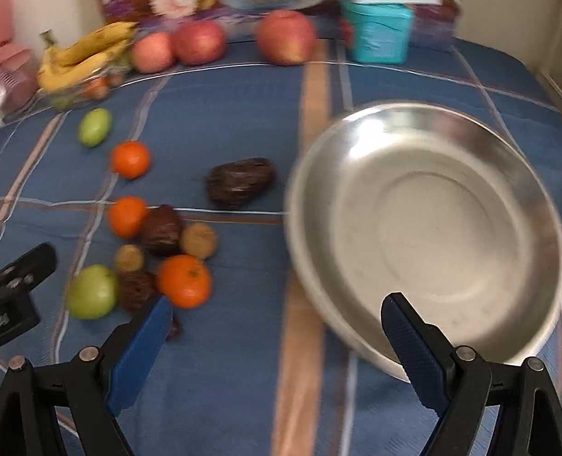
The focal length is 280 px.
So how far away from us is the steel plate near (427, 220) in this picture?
19.9 cm.
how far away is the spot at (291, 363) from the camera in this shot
I'd estimate 16.4 cm.
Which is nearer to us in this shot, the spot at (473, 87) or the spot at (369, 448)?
Going with the spot at (369, 448).
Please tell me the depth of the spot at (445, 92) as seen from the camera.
26.8 cm from the camera.
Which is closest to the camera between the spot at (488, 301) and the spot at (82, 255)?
Closer: the spot at (488, 301)
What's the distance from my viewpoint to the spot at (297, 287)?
Estimated at 18.7 cm.
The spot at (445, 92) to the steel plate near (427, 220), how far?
Looks like 19.2 cm.
